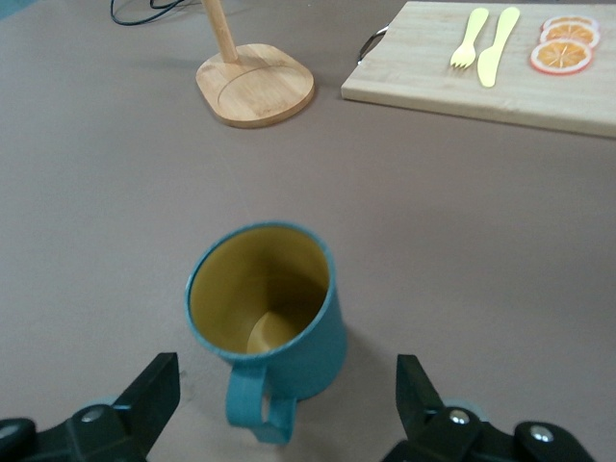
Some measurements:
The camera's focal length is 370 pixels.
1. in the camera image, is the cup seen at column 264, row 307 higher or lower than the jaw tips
higher
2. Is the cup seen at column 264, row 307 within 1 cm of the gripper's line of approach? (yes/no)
no
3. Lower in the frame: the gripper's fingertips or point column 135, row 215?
the gripper's fingertips
